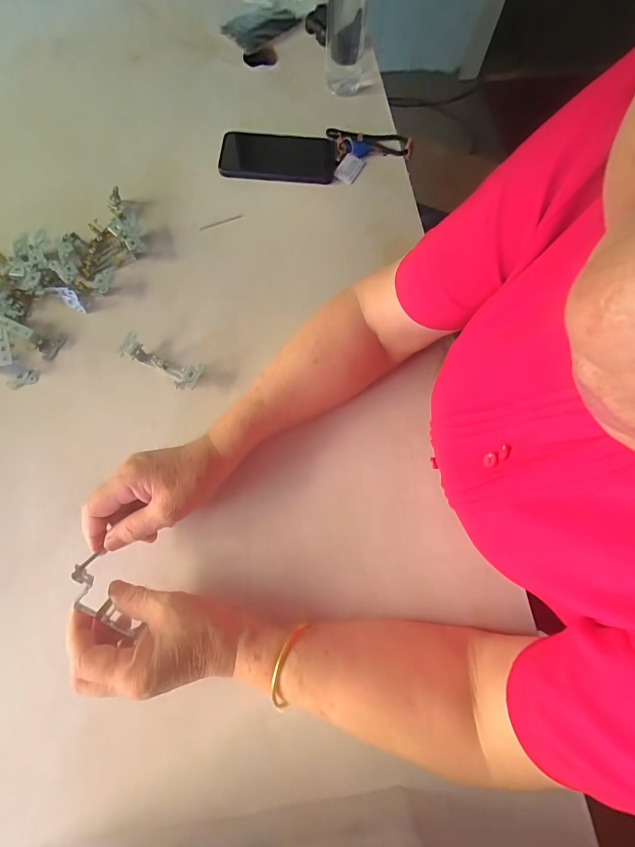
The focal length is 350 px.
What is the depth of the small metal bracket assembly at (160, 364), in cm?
41.3
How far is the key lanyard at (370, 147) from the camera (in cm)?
52.3
